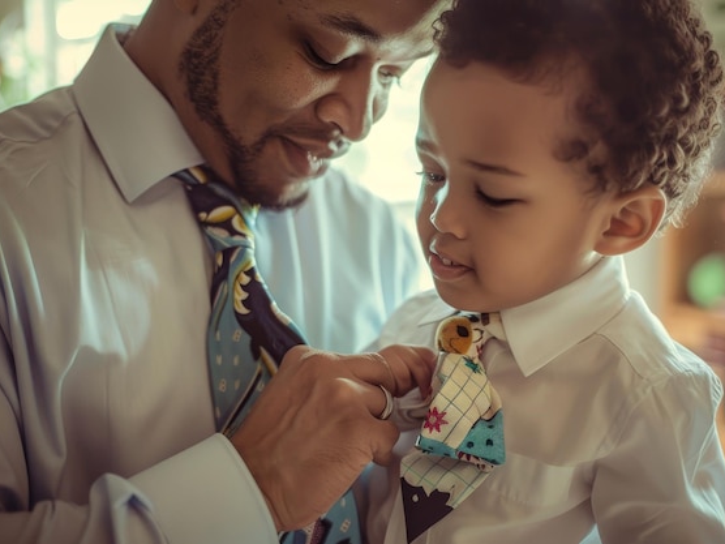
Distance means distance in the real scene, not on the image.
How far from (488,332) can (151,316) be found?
19.4 inches

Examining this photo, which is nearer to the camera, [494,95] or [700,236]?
[494,95]

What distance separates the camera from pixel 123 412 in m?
0.93

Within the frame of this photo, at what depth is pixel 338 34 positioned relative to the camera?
1005 millimetres

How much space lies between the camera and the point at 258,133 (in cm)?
111

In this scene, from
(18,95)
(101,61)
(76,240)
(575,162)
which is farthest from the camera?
(18,95)

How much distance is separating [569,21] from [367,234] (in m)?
0.71

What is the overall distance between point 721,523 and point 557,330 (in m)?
0.30

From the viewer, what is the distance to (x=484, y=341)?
36.3 inches

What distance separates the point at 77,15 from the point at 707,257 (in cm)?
267

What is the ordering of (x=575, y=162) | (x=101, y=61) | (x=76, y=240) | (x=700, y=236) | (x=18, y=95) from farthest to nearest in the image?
(x=700, y=236), (x=18, y=95), (x=101, y=61), (x=76, y=240), (x=575, y=162)

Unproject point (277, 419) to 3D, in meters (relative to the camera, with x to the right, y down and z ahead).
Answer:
(-0.11, 0.19, 0.86)

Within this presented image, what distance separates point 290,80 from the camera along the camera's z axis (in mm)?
1053

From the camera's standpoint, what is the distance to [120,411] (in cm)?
93

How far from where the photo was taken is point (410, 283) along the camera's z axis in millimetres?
1505

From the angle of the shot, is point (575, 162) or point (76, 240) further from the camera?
point (76, 240)

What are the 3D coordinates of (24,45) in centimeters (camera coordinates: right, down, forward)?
(-115, -77, 227)

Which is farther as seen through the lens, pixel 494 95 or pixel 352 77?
pixel 352 77

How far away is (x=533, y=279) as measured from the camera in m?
0.86

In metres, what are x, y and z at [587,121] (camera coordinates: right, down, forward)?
(0.26, -0.17, 0.76)

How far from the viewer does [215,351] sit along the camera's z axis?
100 cm

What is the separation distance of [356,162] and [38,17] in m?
1.29

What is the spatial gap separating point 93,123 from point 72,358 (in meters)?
0.40
